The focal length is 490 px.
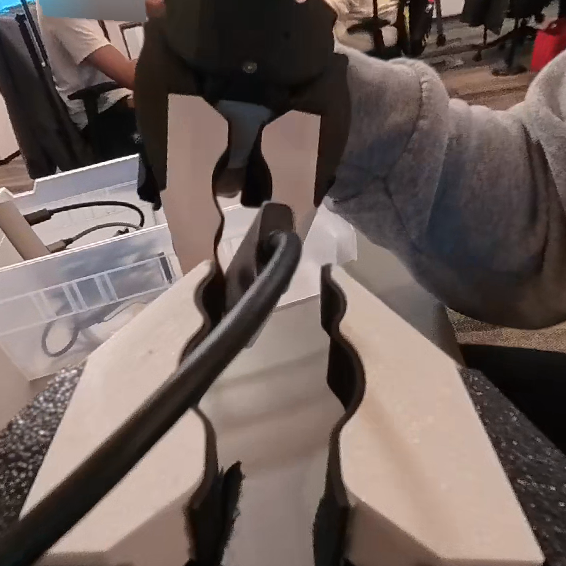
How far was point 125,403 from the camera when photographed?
0.084m

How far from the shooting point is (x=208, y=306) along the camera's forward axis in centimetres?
11.9

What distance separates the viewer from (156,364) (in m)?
0.093

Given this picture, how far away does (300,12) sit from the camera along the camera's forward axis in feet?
0.727

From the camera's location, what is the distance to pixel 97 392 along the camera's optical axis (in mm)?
86

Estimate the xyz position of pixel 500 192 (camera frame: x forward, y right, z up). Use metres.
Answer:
(0.308, 0.131, 0.052)

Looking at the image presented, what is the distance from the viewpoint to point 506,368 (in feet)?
1.544

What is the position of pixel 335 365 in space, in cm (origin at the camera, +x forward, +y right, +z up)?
(10.5, 1.1, -1.9)

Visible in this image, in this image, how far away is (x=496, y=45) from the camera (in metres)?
4.524

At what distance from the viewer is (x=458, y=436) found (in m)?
0.079

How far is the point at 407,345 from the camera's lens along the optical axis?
0.100 meters
